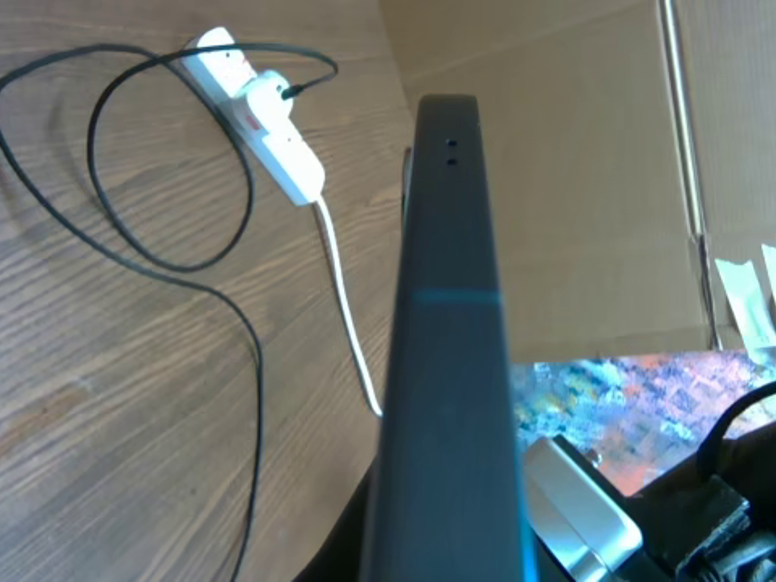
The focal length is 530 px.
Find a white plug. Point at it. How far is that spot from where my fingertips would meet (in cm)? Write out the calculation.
Where the fingertips would meet: at (406, 478), depth ≈ 9.5 cm
White plug: at (243, 91), depth ≈ 52.3 cm
Forward = object depth - fingertip depth = 52.3 - 9.5 = 42.8 cm
Right of the fingertips ≈ -16.8 cm
Down from the fingertips ≈ -23.4 cm
Straight-line distance = √(forward² + right² + down²) = √(42.8² + (-16.8)² + (-23.4)²) = 51.6 cm
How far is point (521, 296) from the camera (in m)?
1.03
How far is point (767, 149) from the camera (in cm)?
79.2
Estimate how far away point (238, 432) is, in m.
0.51
